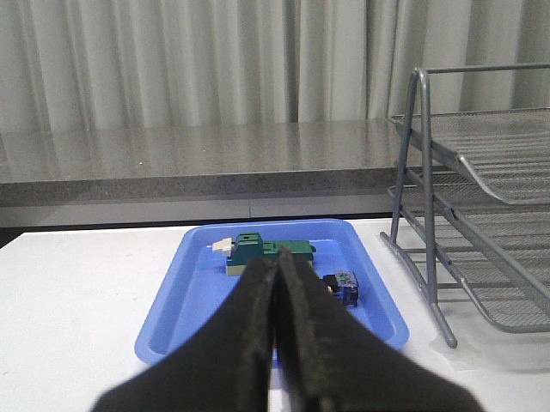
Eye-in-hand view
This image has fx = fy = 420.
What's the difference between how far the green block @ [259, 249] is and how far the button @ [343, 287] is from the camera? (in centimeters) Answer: The green block @ [259, 249] is 8.5 cm farther back.
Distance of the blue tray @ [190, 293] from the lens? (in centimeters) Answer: I'd say 53.6 cm.
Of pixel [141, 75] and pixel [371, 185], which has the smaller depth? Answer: Pixel [371, 185].
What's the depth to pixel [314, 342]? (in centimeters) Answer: It's 7.3 cm away.
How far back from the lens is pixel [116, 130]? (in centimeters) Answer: Pixel [116, 130] sits about 129.2 cm away.
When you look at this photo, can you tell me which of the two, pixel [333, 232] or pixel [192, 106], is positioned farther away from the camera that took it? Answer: Pixel [192, 106] is more distant.
